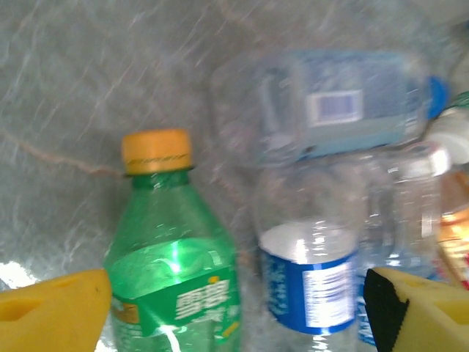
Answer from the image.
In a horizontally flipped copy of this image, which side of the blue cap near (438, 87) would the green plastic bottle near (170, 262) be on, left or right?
right
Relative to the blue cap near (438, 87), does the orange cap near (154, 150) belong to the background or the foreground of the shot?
the foreground
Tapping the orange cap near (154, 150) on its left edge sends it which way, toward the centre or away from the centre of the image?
toward the centre
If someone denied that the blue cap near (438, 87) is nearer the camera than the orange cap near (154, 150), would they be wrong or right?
right
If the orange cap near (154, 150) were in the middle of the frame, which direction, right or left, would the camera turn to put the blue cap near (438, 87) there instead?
right
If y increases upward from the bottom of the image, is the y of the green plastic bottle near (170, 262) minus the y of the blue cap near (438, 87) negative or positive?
negative
